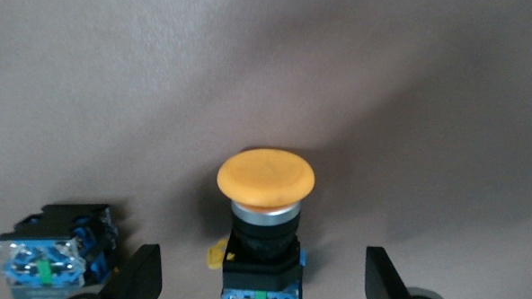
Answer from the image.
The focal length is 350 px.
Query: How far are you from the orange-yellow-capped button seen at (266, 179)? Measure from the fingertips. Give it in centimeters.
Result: The gap is 4.5 centimeters.
